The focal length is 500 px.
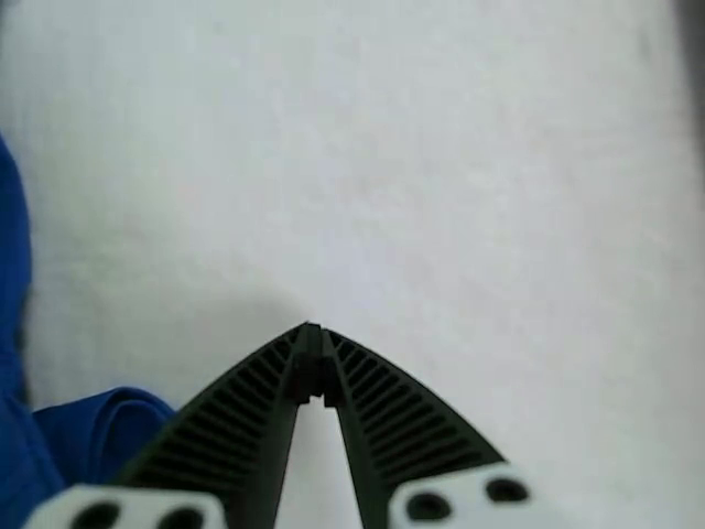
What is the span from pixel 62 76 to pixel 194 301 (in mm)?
81

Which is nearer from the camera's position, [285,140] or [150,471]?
[150,471]

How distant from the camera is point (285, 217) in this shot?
15.2 cm

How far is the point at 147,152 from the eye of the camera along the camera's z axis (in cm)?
15.3

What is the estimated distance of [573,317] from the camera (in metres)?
0.148

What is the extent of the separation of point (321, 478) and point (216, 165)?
0.326 feet

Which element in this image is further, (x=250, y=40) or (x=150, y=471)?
(x=250, y=40)

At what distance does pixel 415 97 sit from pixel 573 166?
0.051 m

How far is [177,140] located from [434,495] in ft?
0.411

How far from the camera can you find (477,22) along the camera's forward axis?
0.482 ft

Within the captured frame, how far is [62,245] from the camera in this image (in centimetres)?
15.6

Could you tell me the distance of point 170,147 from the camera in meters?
0.153

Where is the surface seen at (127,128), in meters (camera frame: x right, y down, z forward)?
(-0.069, -0.042, 0.154)

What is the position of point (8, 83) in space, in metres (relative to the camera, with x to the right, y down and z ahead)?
(-0.101, -0.053, 0.146)

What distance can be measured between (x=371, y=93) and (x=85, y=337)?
11.6cm

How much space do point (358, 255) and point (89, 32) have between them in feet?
0.354

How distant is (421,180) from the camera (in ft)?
0.491

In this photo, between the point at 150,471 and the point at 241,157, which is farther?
the point at 241,157

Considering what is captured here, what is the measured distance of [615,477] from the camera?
14.7 cm

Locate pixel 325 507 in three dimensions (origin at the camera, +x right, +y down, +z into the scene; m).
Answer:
(-0.008, 0.073, 0.149)

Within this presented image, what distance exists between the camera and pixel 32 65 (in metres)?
0.155
